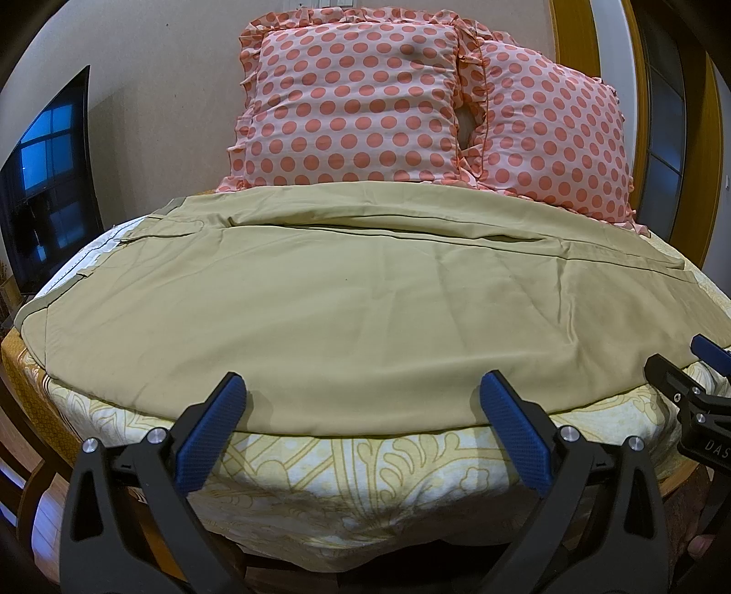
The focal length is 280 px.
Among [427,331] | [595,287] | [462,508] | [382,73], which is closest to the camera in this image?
[462,508]

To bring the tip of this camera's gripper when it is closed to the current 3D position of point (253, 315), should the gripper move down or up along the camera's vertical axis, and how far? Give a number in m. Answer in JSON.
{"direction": "up", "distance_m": 0.025}

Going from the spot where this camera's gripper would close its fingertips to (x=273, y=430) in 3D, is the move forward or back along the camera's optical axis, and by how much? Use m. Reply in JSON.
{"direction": "back", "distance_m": 0.033}

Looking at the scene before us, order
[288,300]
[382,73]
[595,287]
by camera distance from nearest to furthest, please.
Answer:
[288,300]
[595,287]
[382,73]

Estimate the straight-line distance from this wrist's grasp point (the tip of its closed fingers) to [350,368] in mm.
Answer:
11

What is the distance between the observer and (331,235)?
256 mm

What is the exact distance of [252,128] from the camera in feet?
1.441

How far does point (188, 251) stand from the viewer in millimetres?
227

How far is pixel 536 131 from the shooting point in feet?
1.248

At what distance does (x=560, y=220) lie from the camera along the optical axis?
1.059ft

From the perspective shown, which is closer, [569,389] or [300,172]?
[569,389]

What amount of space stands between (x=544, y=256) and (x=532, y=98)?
15.53 inches

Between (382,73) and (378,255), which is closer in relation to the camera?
(378,255)

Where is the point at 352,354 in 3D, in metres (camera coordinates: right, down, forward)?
(-0.006, 0.026, 0.131)

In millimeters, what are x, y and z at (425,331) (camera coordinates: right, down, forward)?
(32, 17, 144)

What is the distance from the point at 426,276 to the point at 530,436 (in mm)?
140

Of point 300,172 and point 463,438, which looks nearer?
point 463,438

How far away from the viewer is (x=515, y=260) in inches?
8.61

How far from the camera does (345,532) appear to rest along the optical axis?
85 mm

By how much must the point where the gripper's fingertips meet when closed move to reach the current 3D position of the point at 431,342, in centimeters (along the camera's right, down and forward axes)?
(3.4, -1.3, 0.6)

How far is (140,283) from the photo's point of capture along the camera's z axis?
18.3 cm

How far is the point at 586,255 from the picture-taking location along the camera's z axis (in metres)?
0.239

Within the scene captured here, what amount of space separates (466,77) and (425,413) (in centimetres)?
64.1

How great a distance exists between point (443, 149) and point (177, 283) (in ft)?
1.536

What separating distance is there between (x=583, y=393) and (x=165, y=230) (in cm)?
42.7

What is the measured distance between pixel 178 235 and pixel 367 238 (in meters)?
0.220

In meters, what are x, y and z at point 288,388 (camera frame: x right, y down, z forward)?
(-0.033, 0.038, 0.114)
